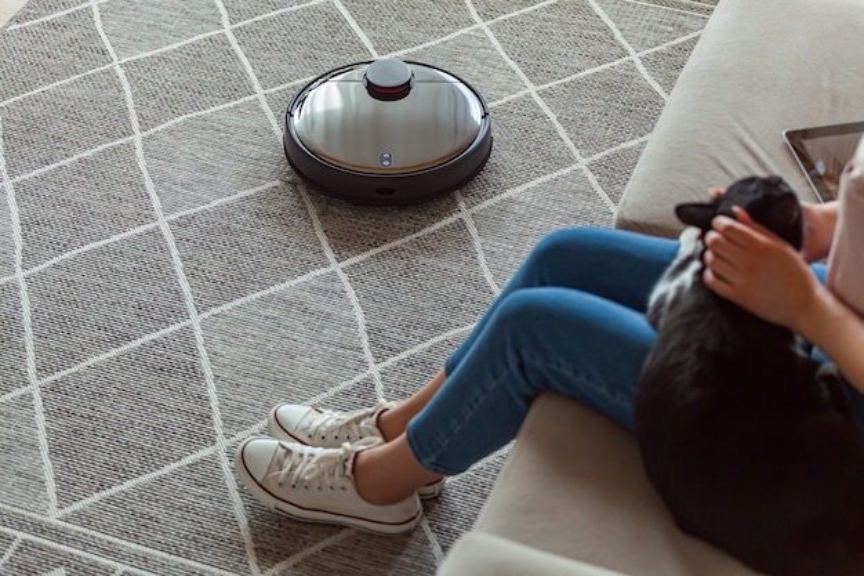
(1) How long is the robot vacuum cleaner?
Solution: The estimated length of the robot vacuum cleaner is 0.34 m.
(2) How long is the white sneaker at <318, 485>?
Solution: The estimated length of the white sneaker at <318, 485> is 0.26 m.
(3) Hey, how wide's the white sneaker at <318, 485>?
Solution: Width-wise, the white sneaker at <318, 485> comes in at 0.10 m.
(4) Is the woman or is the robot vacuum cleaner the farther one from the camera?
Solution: Between the woman and the robot vacuum cleaner, the one lying at greater depth is the robot vacuum cleaner.
